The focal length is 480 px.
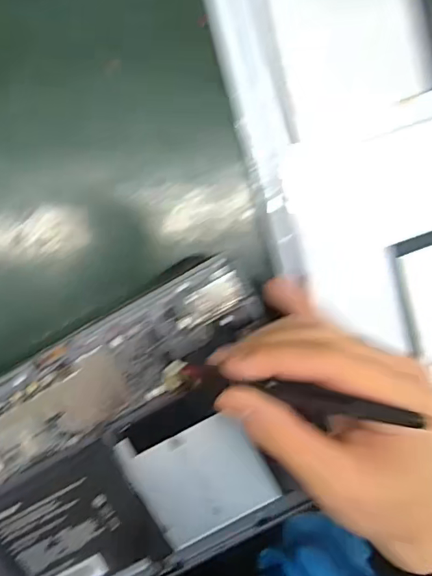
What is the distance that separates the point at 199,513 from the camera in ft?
0.983

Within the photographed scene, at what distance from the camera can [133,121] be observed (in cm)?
57.4

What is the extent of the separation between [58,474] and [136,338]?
0.099 meters

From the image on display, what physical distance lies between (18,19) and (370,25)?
1.161 ft

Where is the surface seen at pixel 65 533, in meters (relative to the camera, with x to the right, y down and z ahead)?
(-0.096, 0.156, 0.279)

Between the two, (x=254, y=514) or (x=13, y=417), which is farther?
(x=254, y=514)

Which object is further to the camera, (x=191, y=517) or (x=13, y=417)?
(x=191, y=517)

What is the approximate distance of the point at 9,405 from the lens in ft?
0.859

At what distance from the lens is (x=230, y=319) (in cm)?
28.7

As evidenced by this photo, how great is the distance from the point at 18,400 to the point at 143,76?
0.423 metres

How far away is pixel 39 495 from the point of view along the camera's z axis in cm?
27.3

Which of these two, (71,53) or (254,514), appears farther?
(71,53)

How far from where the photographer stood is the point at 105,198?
596mm

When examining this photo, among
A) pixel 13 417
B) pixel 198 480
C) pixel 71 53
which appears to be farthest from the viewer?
pixel 71 53

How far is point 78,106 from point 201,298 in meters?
0.366

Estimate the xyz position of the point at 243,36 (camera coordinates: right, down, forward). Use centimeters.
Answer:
(1.0, -13.5, 27.9)

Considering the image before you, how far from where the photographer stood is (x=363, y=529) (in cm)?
23.6

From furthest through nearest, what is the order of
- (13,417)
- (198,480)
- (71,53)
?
(71,53) → (198,480) → (13,417)

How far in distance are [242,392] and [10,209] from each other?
42.3cm

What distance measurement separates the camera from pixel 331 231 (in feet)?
1.037

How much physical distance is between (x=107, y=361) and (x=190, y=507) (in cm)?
10.9

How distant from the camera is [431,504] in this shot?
24.6 centimetres

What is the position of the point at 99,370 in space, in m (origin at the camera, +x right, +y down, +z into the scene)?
(-0.072, 0.050, 0.274)
